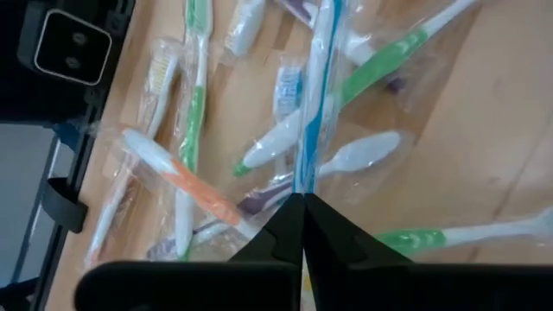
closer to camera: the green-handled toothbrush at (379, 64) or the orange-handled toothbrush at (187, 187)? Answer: The green-handled toothbrush.
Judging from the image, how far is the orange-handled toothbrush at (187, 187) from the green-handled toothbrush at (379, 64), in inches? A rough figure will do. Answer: 5 in.
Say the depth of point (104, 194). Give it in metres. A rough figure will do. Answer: 0.23 m.
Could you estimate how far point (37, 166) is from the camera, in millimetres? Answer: 1715 mm.
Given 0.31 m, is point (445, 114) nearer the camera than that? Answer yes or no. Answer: Yes.
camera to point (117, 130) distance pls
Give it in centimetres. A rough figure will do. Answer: 23 cm.
